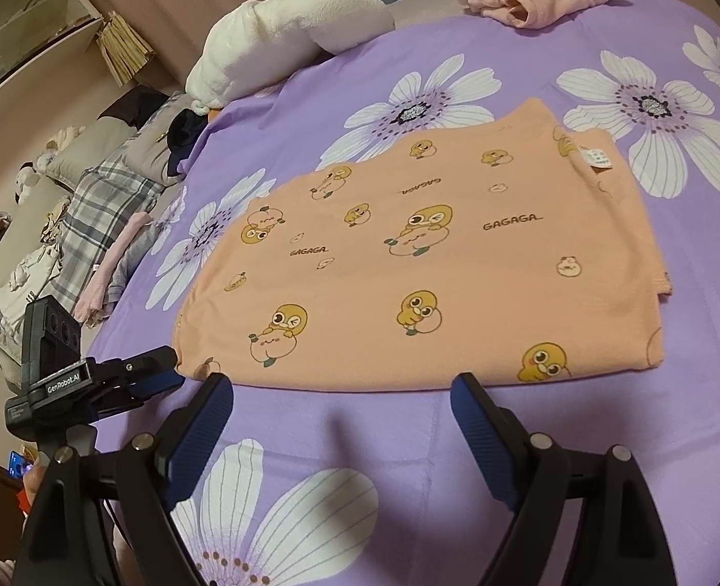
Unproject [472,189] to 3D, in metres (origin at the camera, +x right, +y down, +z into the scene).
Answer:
(0.078, -0.071, 0.199)

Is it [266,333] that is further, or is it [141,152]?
[141,152]

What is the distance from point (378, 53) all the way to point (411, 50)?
0.060 m

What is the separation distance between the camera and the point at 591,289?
0.116 metres

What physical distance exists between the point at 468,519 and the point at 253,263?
0.257m

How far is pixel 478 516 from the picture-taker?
0.339 ft

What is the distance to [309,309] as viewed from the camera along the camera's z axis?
205mm

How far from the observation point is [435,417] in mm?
140

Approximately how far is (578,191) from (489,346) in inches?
4.46

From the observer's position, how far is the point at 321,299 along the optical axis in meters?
0.204

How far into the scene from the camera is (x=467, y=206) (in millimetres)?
189

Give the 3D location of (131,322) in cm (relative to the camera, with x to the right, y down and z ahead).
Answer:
(-36.9, 4.8, 40.8)

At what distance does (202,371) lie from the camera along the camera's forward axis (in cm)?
23.5

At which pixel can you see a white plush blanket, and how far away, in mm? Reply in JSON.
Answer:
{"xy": [292, 25], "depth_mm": 382}

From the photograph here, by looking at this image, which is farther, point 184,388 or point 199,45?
point 199,45

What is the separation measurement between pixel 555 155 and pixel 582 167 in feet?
0.111

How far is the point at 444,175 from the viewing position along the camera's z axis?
0.225 meters

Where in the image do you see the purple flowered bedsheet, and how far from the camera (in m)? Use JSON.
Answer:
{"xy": [447, 444], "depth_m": 0.130}
